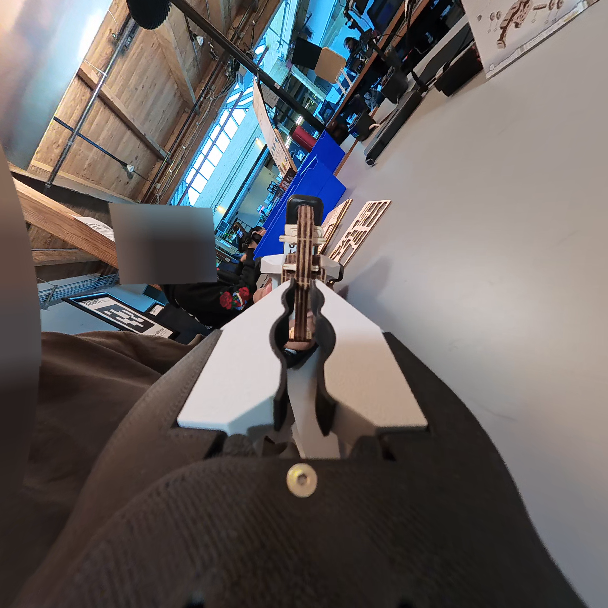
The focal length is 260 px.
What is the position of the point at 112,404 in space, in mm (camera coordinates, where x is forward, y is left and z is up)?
(281, 211, -110)

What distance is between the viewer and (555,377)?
10.6 cm

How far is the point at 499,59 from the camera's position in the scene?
0.887 feet

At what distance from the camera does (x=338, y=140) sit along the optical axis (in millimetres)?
2968

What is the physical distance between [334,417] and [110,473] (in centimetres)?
5.3

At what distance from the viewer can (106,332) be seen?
1.258ft

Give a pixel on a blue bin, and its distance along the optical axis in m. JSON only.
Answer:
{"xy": [306, 184], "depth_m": 0.588}

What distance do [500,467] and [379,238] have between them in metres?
0.295

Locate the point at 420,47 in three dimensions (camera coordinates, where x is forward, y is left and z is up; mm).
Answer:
(1783, -816, 1792)

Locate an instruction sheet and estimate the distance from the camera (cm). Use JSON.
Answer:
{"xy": [513, 29], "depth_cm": 24.9}

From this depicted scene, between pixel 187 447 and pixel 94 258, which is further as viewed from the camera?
pixel 94 258

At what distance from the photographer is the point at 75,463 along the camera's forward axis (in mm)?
224

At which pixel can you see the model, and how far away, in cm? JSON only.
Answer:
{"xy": [302, 256], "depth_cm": 14.5}

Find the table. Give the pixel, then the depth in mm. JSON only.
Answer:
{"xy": [493, 263], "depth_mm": 161}

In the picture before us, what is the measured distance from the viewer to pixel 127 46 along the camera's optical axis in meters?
3.034

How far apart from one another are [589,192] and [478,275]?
6.3 centimetres

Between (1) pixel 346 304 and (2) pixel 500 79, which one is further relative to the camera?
(2) pixel 500 79

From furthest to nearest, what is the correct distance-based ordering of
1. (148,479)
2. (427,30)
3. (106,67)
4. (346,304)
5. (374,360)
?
(106,67) > (427,30) > (346,304) > (374,360) > (148,479)

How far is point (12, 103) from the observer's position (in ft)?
5.621

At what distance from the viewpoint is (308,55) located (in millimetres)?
2270

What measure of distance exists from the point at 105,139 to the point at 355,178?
501.0 cm
